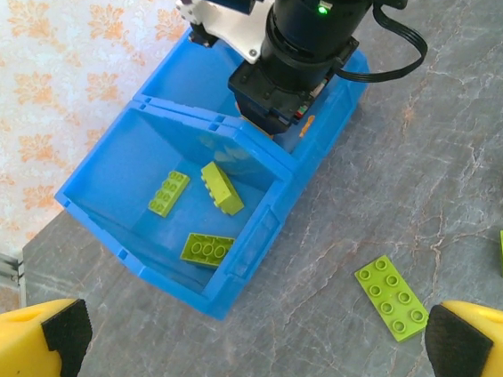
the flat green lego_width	0.032 metres
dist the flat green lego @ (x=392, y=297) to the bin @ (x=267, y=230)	0.123 metres
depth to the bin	0.338 metres
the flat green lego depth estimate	0.282 metres
